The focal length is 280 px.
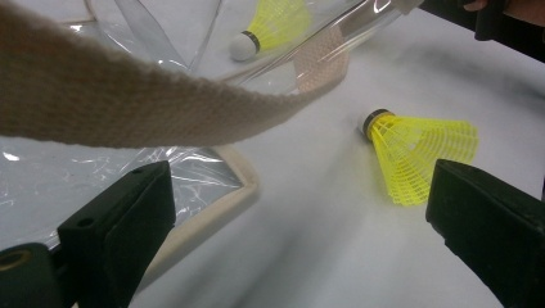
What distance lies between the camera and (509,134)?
287 millimetres

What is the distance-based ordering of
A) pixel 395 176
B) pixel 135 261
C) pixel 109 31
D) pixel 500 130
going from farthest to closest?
pixel 500 130, pixel 109 31, pixel 395 176, pixel 135 261

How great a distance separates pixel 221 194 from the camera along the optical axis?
0.540 feet

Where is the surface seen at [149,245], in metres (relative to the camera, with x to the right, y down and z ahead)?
(-0.033, 0.025, 0.075)

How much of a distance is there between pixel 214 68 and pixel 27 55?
0.236 meters

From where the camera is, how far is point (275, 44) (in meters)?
0.277

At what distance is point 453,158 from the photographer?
0.630 ft

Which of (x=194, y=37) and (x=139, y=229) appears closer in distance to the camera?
(x=139, y=229)

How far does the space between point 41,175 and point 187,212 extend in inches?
3.31

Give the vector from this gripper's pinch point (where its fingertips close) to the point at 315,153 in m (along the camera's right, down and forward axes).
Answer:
(0.022, -0.008, 0.097)

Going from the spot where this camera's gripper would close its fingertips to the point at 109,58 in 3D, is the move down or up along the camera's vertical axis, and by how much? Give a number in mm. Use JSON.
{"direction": "up", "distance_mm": 20}

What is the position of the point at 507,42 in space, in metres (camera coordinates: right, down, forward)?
(0.405, -0.193, 0.479)

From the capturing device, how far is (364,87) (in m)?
0.288

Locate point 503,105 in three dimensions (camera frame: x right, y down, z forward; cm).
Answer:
(27.1, -5.7, 32.6)

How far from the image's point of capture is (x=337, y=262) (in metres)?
0.157

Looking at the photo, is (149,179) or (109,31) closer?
(149,179)

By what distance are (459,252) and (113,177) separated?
164 millimetres

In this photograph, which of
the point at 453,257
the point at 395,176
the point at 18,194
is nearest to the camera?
the point at 18,194

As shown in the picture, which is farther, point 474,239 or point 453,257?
point 453,257

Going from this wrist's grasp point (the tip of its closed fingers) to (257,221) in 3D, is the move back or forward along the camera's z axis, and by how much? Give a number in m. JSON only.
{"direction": "forward", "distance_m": 0.050}

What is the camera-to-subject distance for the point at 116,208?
0.062 metres

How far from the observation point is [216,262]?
0.468ft

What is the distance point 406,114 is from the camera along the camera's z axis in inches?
10.68

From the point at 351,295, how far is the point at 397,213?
7.0 centimetres

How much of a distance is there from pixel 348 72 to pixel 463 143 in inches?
5.90

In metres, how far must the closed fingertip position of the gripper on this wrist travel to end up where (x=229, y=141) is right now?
0.050

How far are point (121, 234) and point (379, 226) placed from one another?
0.519 feet
